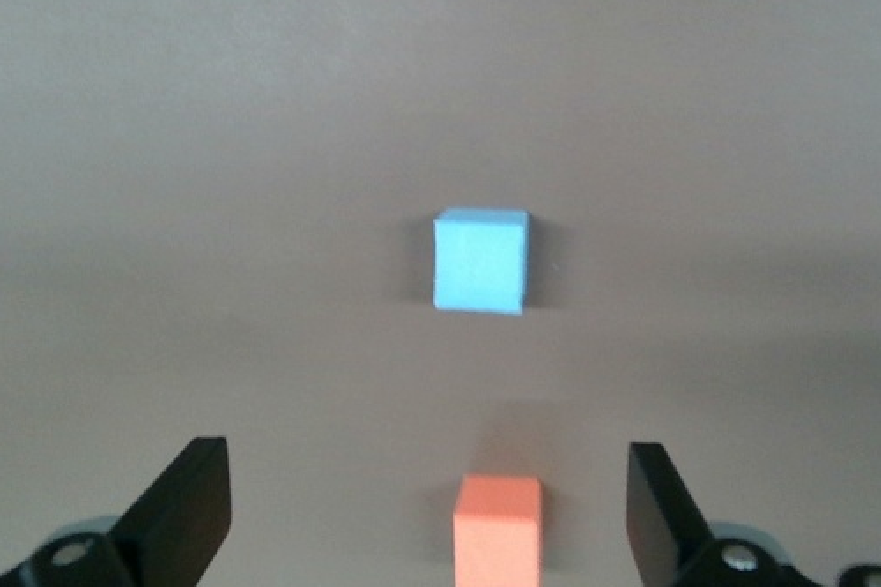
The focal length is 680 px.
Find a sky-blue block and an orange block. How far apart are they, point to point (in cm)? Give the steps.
Sky-blue block: pixel (481, 242), depth ~ 45.3 cm
Orange block: pixel (497, 515), depth ~ 50.1 cm
Offset across the image ~ 20.4 cm
Depth offset = 50.1 - 45.3 = 4.8 cm
Distance = sqrt(offset across the image**2 + depth offset**2) = sqrt(20.4**2 + 4.8**2) = 21.0 cm
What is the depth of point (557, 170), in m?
0.50
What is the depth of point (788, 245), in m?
0.49
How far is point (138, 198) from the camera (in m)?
0.55
